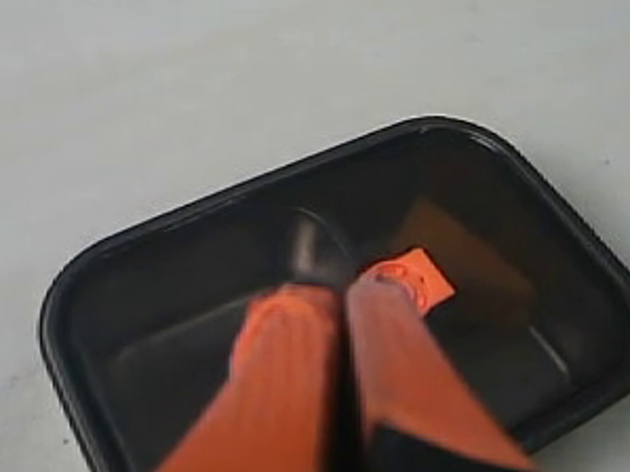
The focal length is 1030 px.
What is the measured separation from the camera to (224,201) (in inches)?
17.54

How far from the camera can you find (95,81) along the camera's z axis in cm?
57.2

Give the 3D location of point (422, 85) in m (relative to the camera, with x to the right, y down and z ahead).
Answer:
(0.062, -0.086, 0.593)

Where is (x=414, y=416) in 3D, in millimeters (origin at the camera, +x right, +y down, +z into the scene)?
(8, 15, 89)

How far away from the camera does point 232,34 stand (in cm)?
60.3

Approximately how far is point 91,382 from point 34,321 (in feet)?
0.32

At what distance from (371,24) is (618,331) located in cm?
26.5

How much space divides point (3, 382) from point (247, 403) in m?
0.40

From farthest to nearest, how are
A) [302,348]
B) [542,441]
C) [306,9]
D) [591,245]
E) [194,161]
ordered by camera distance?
[306,9] > [194,161] > [591,245] > [542,441] > [302,348]

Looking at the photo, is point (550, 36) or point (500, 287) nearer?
point (500, 287)

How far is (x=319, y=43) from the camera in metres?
0.61

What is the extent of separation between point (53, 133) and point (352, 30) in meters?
0.19

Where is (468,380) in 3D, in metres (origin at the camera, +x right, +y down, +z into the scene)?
(0.069, 0.063, 0.478)

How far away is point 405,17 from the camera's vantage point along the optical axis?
2.056 ft

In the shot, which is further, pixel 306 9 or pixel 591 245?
pixel 306 9

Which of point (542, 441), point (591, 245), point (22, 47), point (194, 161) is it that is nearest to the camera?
point (542, 441)

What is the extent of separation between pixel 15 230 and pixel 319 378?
43.9 cm

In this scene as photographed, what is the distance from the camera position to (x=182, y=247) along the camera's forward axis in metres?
0.45

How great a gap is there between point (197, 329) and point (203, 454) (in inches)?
15.80

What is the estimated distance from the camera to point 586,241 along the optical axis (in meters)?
0.46

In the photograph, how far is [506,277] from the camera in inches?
19.11

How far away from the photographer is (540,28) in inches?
24.92

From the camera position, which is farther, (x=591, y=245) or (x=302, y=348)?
(x=591, y=245)
